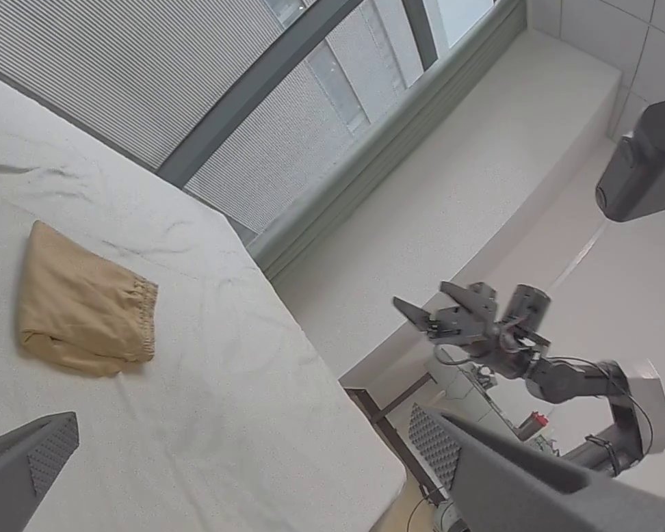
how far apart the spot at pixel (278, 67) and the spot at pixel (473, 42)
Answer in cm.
141 centimetres
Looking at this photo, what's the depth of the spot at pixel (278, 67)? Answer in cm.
140 centimetres
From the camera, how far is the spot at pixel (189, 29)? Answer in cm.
114 centimetres
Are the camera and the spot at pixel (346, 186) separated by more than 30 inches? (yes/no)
yes
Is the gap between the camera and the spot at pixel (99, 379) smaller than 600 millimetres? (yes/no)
yes
